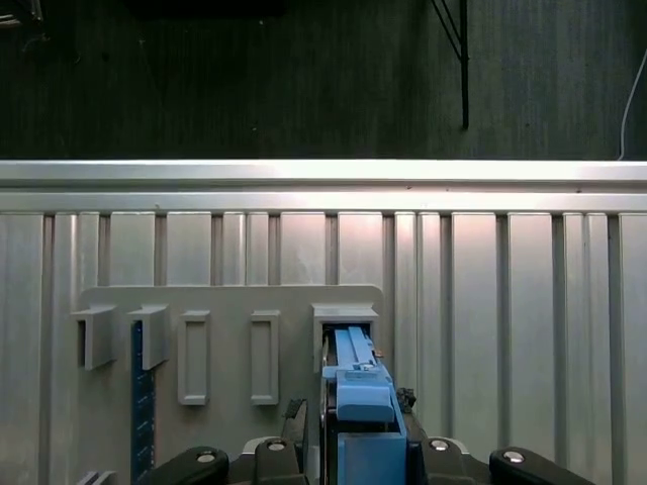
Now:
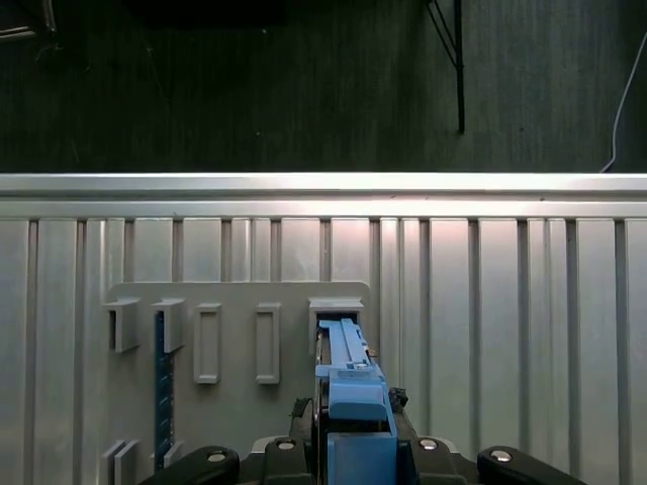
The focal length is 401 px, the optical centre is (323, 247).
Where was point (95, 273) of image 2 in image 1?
[64, 275]
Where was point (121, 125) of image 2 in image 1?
[112, 120]
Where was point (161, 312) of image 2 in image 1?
[139, 322]
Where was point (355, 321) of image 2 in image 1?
[366, 331]
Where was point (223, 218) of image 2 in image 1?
[214, 212]
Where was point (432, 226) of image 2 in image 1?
[454, 222]
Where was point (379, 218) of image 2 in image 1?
[394, 213]
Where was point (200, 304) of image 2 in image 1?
[186, 312]
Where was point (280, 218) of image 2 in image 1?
[279, 212]
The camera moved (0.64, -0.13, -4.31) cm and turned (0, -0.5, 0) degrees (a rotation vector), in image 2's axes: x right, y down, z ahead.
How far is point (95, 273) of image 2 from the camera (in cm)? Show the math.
Match in image 1: (64, 275)
Lens distortion: small
Corrected for the turn = (64, 275) rotated by (0, 0.5, 0) degrees = (69, 275)
Disparity in x = 69 - 95 = -26 px
Pixels from centre = 69 - 323 = -254 px
Depth = (focal length * move right - pixels from centre * move ahead) / disparity = (401 * 0.64 - (-254) * (-4.31)) / (-26) = (256.64 - 1094.74) / (-26) = -838.1 / (-26) = 32.2 cm
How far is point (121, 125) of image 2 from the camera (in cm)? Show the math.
Match in image 1: (112, 120)
Lens distortion: small
Corrected for the turn = (112, 120) rotated by (0, 0.5, 0) degrees = (116, 121)
Disparity in x = 116 - 121 = -5 px, too small to triangulate
Estimated depth ~ 114.6 cm
